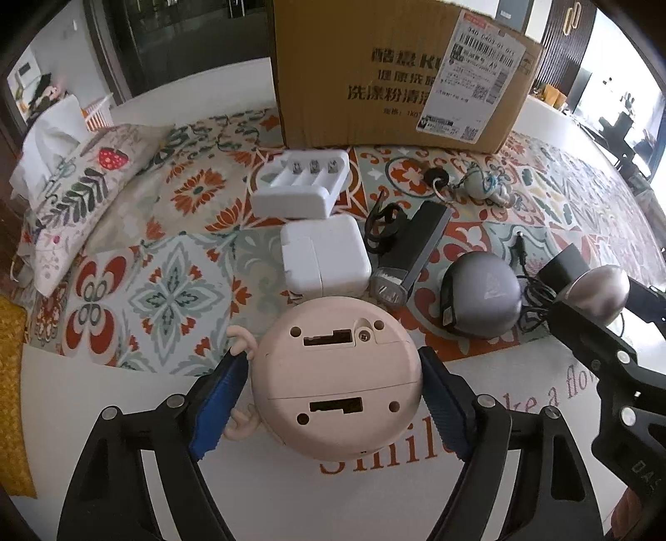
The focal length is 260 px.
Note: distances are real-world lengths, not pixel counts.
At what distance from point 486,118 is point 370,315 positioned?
228 millimetres

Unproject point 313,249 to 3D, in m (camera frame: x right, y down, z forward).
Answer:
(-0.009, -0.018, 0.131)

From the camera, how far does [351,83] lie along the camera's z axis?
0.147m

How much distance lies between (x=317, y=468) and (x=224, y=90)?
1.543 feet

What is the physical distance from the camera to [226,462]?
0.356ft

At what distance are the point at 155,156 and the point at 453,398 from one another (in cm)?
34.5

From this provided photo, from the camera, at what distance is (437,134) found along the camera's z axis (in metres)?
0.195

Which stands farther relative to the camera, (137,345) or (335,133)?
(335,133)

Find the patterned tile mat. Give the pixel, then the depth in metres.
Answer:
(167, 287), 0.152 metres

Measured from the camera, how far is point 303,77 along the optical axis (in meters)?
0.138

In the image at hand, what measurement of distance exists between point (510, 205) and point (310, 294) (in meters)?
0.191

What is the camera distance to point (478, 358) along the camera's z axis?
13.4 centimetres

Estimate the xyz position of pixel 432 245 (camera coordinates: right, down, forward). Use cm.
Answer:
(5.7, -2.1, 13.5)

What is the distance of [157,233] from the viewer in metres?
0.172

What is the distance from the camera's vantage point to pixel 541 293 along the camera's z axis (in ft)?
0.430

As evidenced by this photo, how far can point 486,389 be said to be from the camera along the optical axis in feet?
0.412

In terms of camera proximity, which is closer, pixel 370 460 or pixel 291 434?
pixel 291 434

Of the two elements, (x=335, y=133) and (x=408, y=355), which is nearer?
(x=408, y=355)
